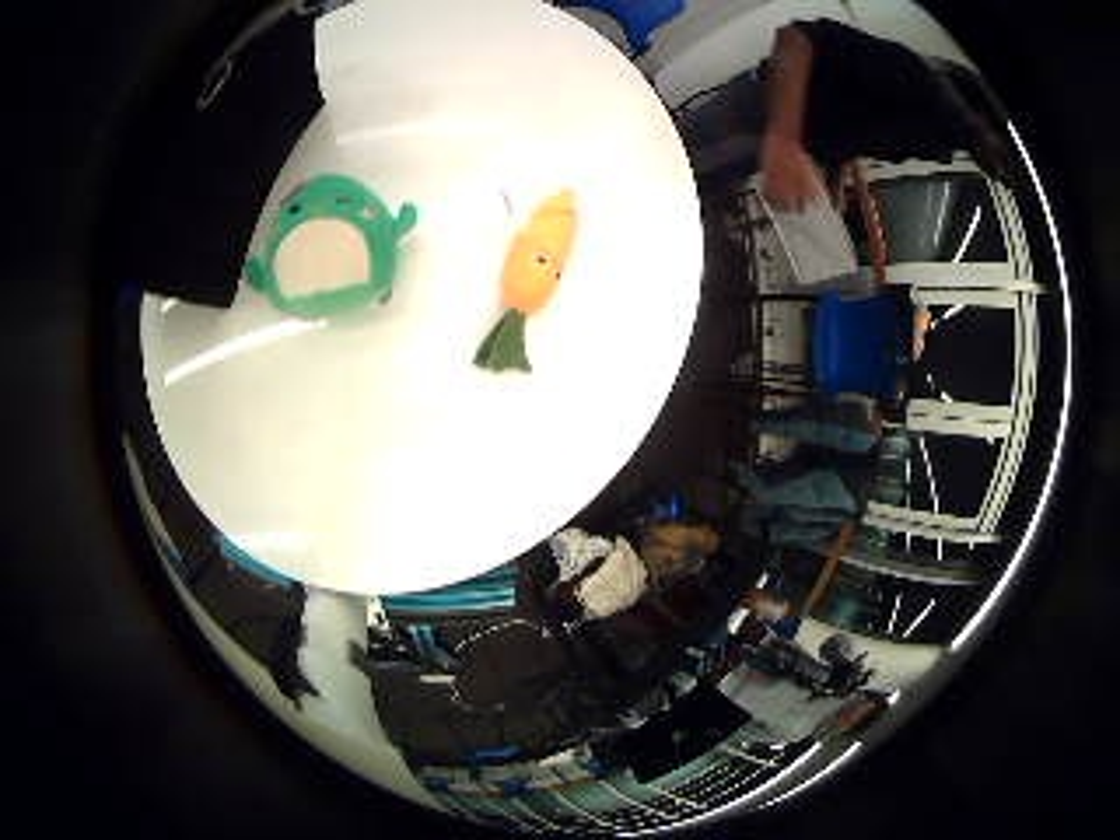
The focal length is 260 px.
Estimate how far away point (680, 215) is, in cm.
42.1
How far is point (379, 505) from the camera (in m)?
0.207
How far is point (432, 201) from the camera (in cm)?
23.7
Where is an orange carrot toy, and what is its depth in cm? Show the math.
Position in the image: (533, 260)
Edge pixels: (505, 272), (555, 288)
Size in pixels = √((555 - 505)² + (288 - 272)²) = 52 px
Physical size ≈ 5.2 cm
Distance = focal length · physical size / size in pixels = 260 · 5.2 / 52 = 26.0 cm
